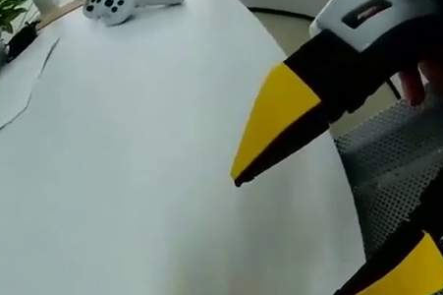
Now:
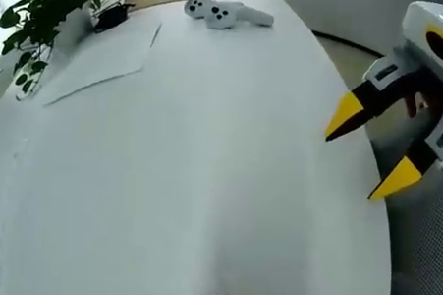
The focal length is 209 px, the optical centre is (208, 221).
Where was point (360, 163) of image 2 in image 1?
[323, 183]
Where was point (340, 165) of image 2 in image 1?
[289, 196]
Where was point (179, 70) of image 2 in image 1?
[66, 94]
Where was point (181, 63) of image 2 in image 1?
[70, 83]
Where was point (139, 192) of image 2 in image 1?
[38, 278]
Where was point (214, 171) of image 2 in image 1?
[101, 246]
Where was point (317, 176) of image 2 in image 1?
[251, 225]
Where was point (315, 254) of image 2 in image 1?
out of view
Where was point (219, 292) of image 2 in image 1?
out of view
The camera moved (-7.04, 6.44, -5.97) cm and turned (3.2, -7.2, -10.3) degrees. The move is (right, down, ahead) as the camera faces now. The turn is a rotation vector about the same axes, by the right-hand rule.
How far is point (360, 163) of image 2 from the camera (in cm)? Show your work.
Match in image 1: (323, 183)
Lens distortion: too large to triangulate
Estimated depth ≈ 19.1 cm
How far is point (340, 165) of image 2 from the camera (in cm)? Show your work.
Match in image 1: (289, 196)
Lens distortion: too large to triangulate
Estimated depth ≈ 19.3 cm
